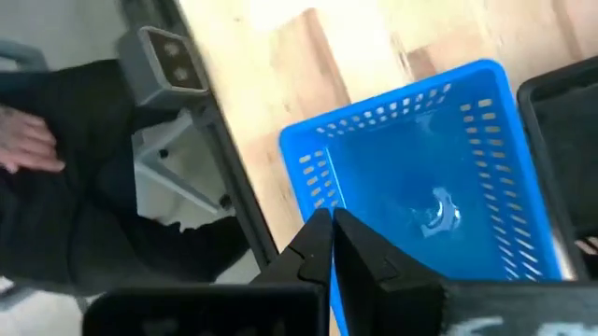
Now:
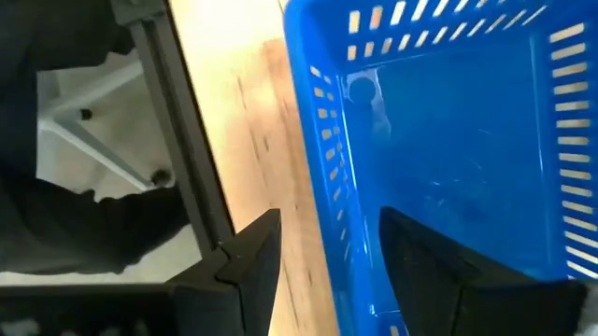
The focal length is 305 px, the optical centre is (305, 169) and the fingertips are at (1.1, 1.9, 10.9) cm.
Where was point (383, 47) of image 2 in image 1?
[349, 130]
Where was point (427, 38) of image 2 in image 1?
[375, 122]
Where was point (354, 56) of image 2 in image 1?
[333, 136]
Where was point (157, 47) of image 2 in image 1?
[218, 138]
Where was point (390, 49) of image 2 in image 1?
[353, 130]
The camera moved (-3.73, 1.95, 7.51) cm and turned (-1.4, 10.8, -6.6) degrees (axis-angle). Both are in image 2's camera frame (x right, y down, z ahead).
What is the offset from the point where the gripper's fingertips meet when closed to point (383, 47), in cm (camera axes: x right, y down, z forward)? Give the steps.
Match in image 1: (349, 130)
Lens distortion: small
Without the rotation = (349, 130) rotated by (1.4, -10.8, 6.6) degrees = (296, 125)
Shift in x = 296 − 383 = -87 px
Pixels from centre = 296 − 305 = -9 px
Depth = (focal length × move right − pixels from centre × move ahead) ÷ shift = (305 × (-3.73) − (-9) × 7.51) ÷ (-87) = (-1137.65 − (-67.59)) ÷ (-87) = -1070.06 ÷ (-87) = 12.3 cm
Right of the camera = (x − centre x) × depth ÷ focal length = (383 − 305) × 12.3 ÷ 305 = 3.1 cm
Down from the camera = (y − centre y) × depth ÷ focal length = (47 − 169) × 12.3 ÷ 305 = -4.9 cm
Offset = (right, down, depth) − fingertips = (3.1, -4.9, 12.3) − (1.1, 1.9, 10.9) = (2.0, -6.8, 1.4) cm
Between the fingers? no
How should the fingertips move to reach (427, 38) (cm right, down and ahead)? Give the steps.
Match in image 1: (375, 122)
Lens distortion: small
Without the rotation = (375, 122) rotated by (1.4, -10.8, 6.6) degrees = (322, 121)
Shift in x = 322 − 427 = -105 px
Pixels from centre = 322 − 305 = 17 px
Depth = (focal length × move right − pixels from centre × move ahead) ÷ shift = (305 × (-3.73) − 17 × 7.51) ÷ (-105) = (-1137.65 − 127.67) ÷ (-105) = -1265.32 ÷ (-105) = 12.1 cm
Right of the camera = (x − centre x) × depth ÷ focal length = (427 − 305) × 12.1 ÷ 305 = 4.8 cm
Down from the camera = (y − centre y) × depth ÷ focal length = (38 − 169) × 12.1 ÷ 305 = -5.2 cm
Offset = (right, down, depth) − fingertips = (4.8, -5.2, 12.1) − (1.1, 1.9, 10.9) = (3.7, -7.1, 1.2) cm
Between the fingers? no
